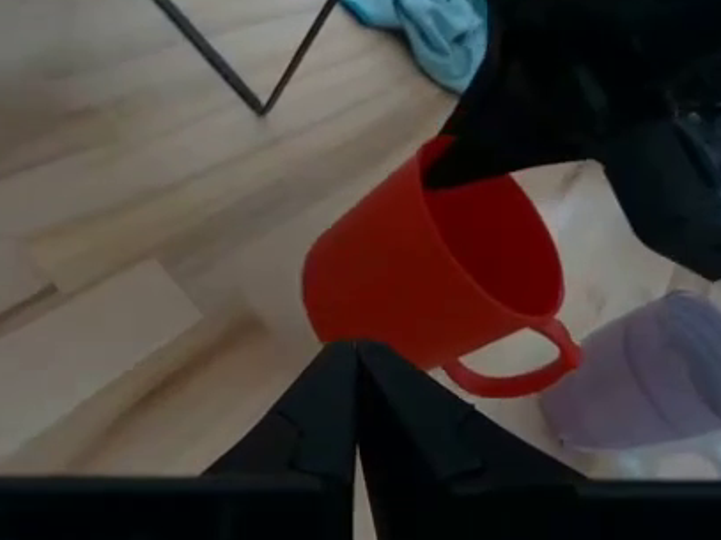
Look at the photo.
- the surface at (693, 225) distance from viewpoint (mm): 172
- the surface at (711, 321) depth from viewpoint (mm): 358
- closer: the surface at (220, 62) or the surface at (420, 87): surface at (220, 62)
